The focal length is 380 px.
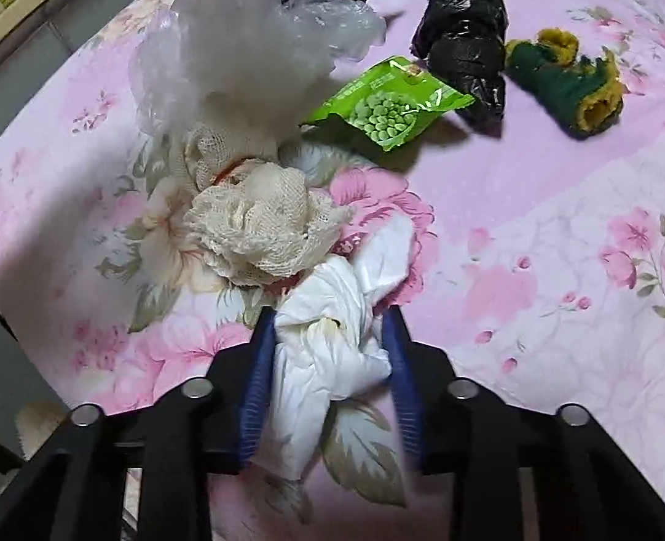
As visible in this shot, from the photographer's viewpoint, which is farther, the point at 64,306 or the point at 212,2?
the point at 64,306

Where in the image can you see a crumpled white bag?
(327, 357)

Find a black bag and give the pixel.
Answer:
(463, 31)

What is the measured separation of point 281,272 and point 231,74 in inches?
3.40

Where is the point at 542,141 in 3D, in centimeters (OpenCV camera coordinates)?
(9.7, -5.7, 14.8)

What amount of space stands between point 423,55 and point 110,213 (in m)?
0.187

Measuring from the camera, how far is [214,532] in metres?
0.101

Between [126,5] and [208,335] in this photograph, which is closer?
[208,335]

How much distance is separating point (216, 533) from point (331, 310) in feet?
0.288

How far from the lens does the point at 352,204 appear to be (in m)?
0.151

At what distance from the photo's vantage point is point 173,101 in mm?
137

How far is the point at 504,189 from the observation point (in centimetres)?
14.2

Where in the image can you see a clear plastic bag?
[235,49]

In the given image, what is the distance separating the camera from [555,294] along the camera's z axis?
0.118 meters

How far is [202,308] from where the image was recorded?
5.47 inches

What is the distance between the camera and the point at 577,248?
122 mm

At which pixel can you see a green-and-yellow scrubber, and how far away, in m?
(568, 81), 0.134 m

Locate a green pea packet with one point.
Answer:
(388,106)

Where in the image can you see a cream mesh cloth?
[260, 223]

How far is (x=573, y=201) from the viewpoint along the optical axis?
132 millimetres

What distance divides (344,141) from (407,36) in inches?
3.83

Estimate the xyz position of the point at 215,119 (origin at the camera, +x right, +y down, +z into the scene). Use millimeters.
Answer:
(-46, -57, 133)

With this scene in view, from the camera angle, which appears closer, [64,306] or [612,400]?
[612,400]
